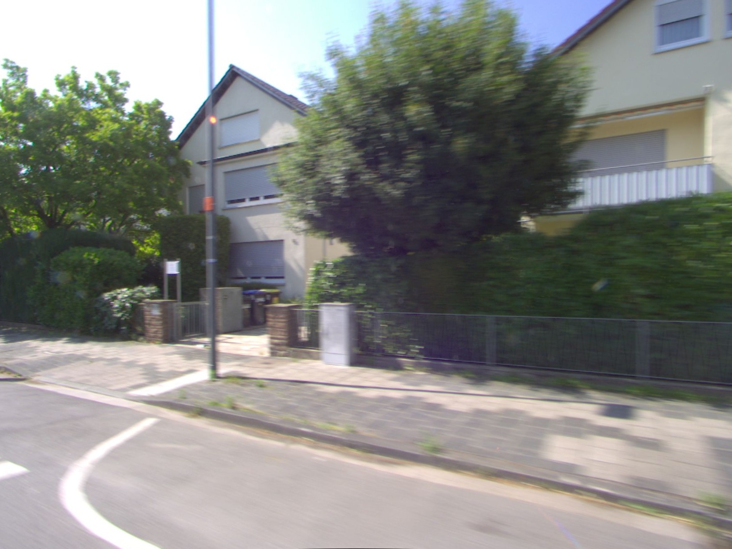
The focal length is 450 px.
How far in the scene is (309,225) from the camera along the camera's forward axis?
28.2 ft

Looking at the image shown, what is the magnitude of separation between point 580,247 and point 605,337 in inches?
51.3

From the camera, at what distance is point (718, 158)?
11.5m

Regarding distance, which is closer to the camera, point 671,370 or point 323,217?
point 671,370

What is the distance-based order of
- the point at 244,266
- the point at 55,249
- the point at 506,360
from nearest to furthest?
the point at 506,360 → the point at 55,249 → the point at 244,266

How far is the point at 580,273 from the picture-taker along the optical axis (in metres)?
6.52

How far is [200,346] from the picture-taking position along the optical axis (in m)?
10.1

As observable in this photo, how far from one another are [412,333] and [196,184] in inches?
654

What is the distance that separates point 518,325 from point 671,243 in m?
2.20

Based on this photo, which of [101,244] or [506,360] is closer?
[506,360]

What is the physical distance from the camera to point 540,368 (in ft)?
21.9

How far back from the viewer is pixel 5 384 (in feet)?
23.1

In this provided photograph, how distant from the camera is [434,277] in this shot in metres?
7.64

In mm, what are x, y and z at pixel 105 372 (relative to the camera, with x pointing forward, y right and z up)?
(7996, -4724, -1705)

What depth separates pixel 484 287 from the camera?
7160 mm

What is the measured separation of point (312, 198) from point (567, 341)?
4459 mm

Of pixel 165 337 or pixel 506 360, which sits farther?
pixel 165 337

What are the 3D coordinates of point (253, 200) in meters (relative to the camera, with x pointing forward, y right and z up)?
(19.88, -5.02, 3.17)

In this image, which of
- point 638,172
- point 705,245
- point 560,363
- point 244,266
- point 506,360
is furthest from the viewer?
point 244,266

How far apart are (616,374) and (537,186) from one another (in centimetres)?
315

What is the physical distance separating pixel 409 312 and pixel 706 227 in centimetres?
424

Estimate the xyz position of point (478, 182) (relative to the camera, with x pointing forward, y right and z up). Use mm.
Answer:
(7244, 1795, 1411)

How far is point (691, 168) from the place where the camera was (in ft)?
37.1
